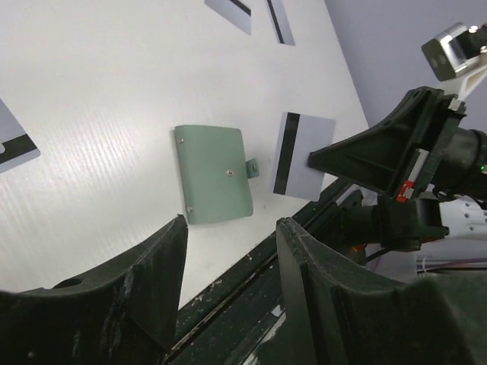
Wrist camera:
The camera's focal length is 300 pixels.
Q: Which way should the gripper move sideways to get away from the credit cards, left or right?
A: left
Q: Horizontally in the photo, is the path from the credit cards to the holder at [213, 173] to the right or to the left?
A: left
